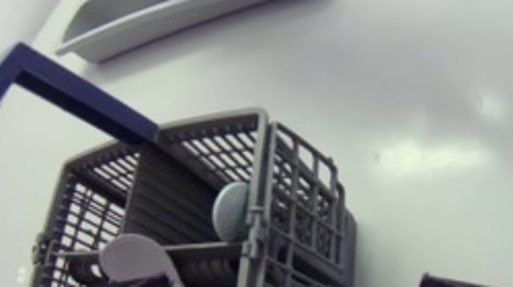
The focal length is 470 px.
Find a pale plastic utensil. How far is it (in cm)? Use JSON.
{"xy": [234, 195], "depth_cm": 18.1}
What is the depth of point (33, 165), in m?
0.529
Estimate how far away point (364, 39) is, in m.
0.357
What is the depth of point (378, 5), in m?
0.368
